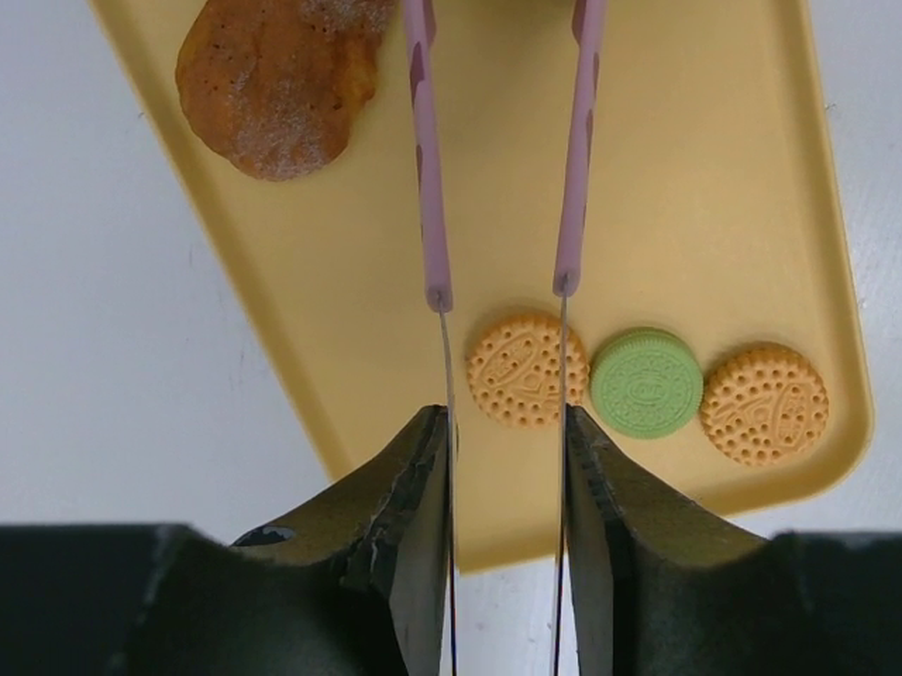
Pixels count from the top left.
**Question:** Camera's-eye view: which sideways move, left or right, would risk hitting the green macaron?
**Answer:** right

**Question:** From the wrist camera's view, if the gripper slides right, is it moving away from or toward the green macaron?
**Answer:** toward

